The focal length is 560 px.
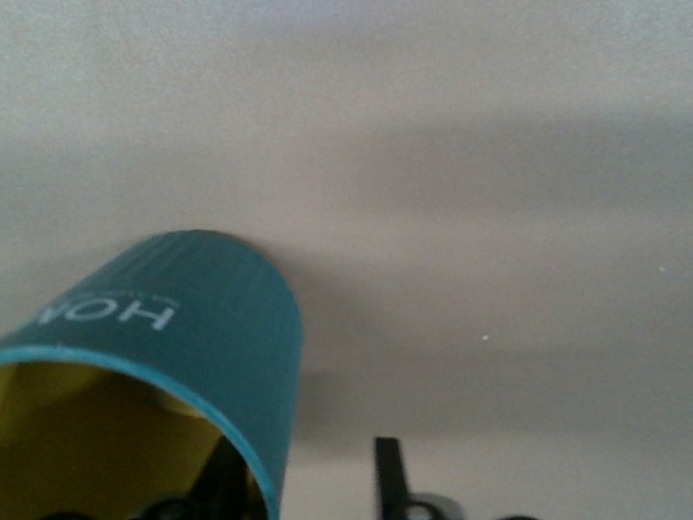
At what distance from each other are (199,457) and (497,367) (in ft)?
0.37

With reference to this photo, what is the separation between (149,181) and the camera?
7.36 inches

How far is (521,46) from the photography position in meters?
0.17

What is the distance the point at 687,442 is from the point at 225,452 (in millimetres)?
178

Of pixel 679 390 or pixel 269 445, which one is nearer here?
pixel 269 445

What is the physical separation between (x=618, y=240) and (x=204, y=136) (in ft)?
0.47

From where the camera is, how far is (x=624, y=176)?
0.18 meters

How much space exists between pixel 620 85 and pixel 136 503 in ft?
0.65

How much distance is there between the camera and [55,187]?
18.8 centimetres

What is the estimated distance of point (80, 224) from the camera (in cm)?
19.2

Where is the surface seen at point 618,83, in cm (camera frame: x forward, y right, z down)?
(17.3, 8.5, -5.5)

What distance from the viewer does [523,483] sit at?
0.722ft

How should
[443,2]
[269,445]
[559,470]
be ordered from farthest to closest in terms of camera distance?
[559,470] → [443,2] → [269,445]

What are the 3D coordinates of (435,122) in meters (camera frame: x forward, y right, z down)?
(0.178, 0.028, -0.044)

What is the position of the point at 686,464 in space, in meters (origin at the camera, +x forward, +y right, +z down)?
(0.216, 0.133, 0.080)

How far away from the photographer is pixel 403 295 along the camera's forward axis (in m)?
0.20

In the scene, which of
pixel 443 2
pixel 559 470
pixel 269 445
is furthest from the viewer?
pixel 559 470

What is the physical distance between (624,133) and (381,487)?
0.435 ft

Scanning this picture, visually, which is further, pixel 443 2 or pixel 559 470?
pixel 559 470

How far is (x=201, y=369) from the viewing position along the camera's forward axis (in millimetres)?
110

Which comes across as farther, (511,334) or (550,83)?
(511,334)

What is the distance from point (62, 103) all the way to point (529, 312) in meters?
0.17

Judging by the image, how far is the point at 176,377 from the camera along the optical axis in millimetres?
102
